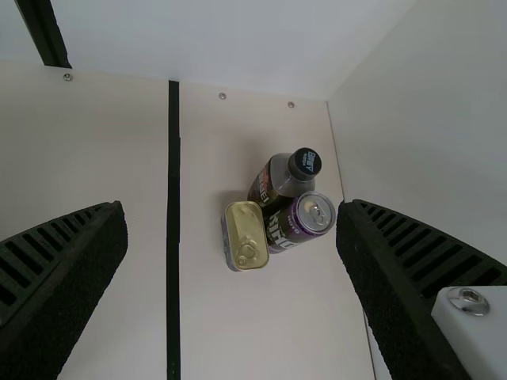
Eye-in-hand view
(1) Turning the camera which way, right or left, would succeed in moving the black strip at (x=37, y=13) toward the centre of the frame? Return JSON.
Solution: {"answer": "left"}
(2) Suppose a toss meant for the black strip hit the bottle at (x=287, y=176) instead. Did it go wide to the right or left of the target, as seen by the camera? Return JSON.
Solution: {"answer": "right"}
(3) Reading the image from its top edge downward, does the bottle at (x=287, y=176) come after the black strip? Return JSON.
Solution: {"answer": "yes"}
